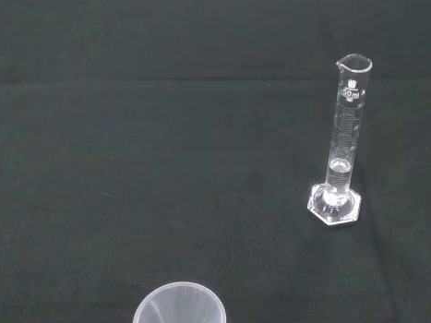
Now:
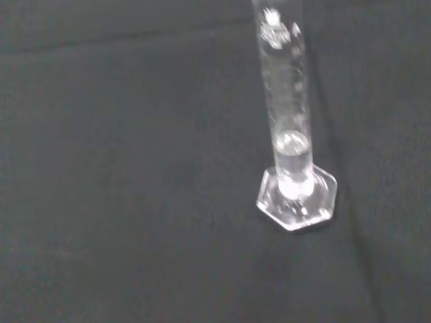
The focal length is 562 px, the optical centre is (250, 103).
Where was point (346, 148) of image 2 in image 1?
[368, 177]
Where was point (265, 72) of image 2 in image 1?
[336, 115]
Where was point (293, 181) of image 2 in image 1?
[335, 193]
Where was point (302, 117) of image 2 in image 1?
[353, 148]
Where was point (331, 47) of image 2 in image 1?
hidden
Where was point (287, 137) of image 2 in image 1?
[340, 160]
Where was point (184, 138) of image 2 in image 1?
[252, 157]
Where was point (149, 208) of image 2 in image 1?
[229, 200]
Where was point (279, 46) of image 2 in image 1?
[351, 100]
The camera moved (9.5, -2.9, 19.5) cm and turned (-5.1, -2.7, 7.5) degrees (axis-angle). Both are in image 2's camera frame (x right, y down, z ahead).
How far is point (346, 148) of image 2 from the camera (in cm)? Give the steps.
In image 1: (368, 177)
Lens distortion: small
Without the rotation = (368, 177) rotated by (5.1, 2.7, -7.5) degrees = (400, 109)
Disparity in x = 400 − 346 = 54 px
Pixels from centre = 400 − 250 = 150 px
Depth = (focal length × move right − pixels from centre × move ahead) / disparity = (562 × 9.5 − 150 × 19.5) / 54 = (5339 − 2925) / 54 = 2414 / 54 = 44.7 cm
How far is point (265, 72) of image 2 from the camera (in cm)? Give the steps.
In image 1: (336, 115)
Lens distortion: small
Without the rotation = (336, 115) rotated by (5.1, 2.7, -7.5) degrees = (361, 52)
Disparity in x = 361 − 265 = 96 px
Pixels from centre = 361 − 250 = 111 px
Depth = (focal length × move right − pixels from centre × move ahead) / disparity = (562 × 9.5 − 111 × 19.5) / 96 = (5339 − 2164.5) / 96 = 3174.5 / 96 = 33.1 cm
